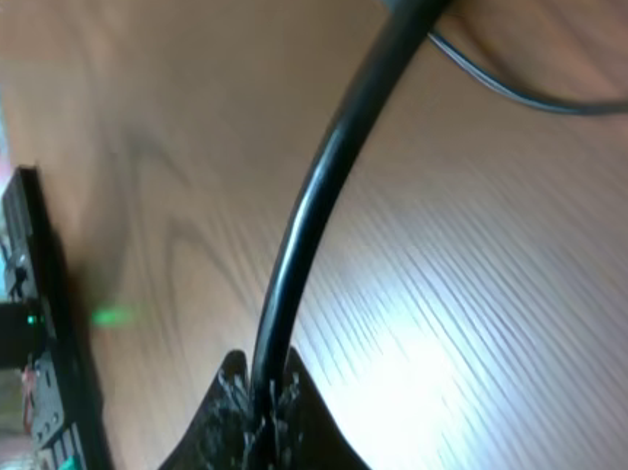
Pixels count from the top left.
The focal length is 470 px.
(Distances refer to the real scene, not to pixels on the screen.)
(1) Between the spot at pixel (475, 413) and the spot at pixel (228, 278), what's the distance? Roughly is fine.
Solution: 16 cm
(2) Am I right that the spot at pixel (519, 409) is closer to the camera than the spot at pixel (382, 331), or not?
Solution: yes
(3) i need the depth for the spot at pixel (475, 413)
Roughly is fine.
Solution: 20 cm
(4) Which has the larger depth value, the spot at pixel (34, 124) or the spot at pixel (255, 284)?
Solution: the spot at pixel (34, 124)
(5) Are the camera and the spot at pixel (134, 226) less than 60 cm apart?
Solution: yes
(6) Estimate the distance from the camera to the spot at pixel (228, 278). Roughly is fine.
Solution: 30 cm
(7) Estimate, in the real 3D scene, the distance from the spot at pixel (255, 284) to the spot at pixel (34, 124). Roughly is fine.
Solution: 42 cm
